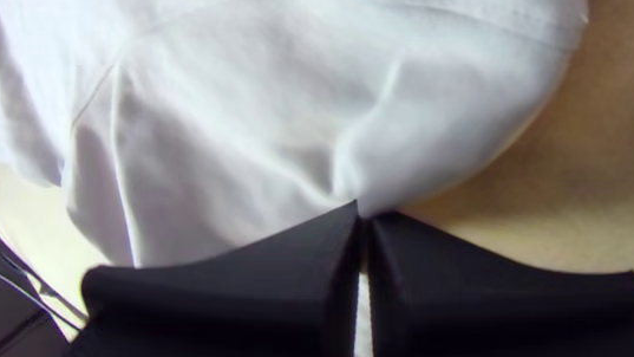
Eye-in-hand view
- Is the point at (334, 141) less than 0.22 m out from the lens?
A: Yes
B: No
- A
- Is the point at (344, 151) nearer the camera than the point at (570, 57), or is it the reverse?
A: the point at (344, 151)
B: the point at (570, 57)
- B
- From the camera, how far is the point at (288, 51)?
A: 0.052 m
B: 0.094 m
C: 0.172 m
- B
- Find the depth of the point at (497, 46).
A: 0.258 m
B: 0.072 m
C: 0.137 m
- B
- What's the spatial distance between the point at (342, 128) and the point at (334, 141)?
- 0.004 m
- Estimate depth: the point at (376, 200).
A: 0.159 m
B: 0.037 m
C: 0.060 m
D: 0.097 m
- D
